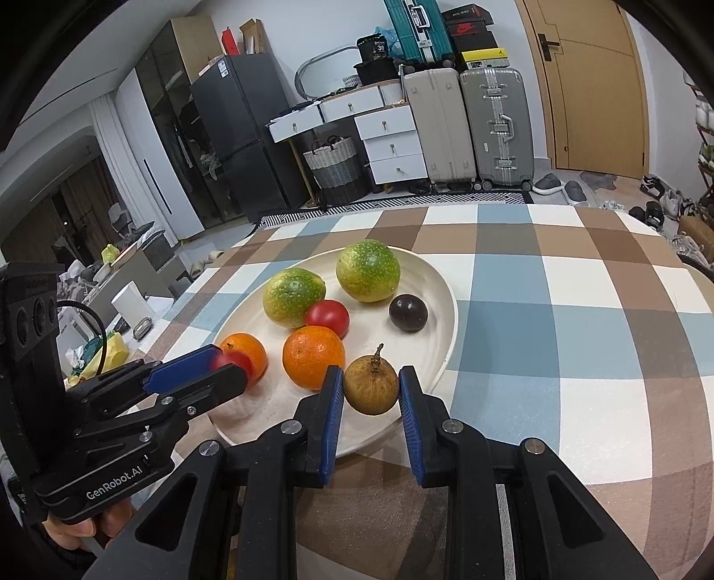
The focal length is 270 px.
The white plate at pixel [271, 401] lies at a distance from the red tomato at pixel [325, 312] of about 8 centimeters.
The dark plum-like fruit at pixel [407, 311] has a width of 3 centimeters.
